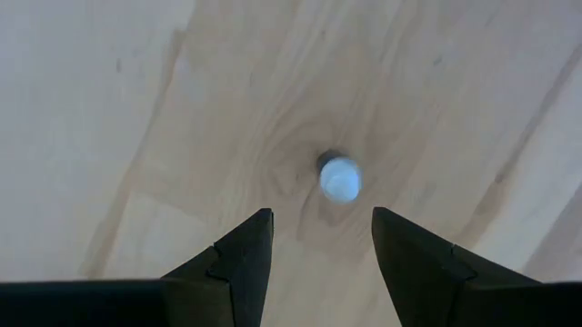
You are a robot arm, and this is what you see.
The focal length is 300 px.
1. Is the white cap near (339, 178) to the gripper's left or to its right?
In the photo, the white cap near (339, 178) is found to the right of the gripper.
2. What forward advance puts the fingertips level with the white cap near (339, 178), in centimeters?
Ignoring sideways offset, the white cap near (339, 178) is ahead of the fingertips along the gripper's pointing direction by 2.4 cm.
